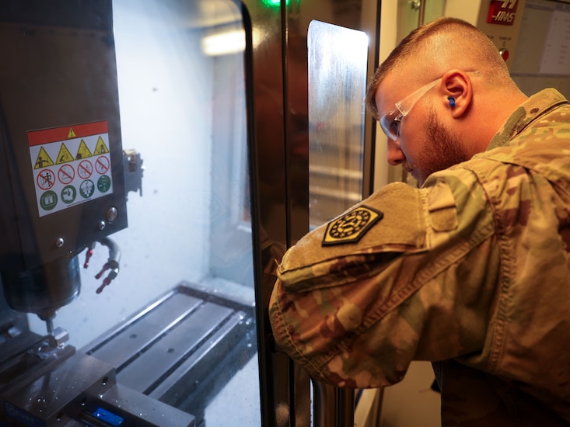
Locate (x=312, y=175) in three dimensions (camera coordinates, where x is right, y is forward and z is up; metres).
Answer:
(0.07, 1.17, 0.10)

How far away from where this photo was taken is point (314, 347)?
2.09 feet

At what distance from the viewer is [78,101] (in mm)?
794

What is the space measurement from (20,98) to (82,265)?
541mm

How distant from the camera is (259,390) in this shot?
1.04m

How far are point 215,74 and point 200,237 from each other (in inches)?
18.4

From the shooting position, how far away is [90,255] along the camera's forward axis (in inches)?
39.7

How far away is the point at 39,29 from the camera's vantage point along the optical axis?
0.72 meters

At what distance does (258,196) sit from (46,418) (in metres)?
0.58

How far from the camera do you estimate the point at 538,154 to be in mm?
630

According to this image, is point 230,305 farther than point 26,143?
Yes

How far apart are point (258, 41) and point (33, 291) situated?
622mm

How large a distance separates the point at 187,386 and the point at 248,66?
2.79ft

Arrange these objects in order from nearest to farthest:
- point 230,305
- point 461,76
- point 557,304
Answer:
point 557,304
point 461,76
point 230,305

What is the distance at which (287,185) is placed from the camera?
0.92m

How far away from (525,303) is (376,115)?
62 centimetres

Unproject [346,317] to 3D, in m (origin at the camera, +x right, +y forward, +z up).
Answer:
(0.08, 0.60, -0.14)

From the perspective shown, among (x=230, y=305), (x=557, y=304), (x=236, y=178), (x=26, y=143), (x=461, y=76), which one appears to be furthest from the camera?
(x=230, y=305)

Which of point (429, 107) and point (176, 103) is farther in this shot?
point (176, 103)

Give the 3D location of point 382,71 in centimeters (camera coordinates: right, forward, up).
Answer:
(22, 101, 32)

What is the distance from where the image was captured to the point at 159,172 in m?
1.25

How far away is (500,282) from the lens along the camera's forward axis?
59cm

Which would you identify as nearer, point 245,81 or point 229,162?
point 245,81
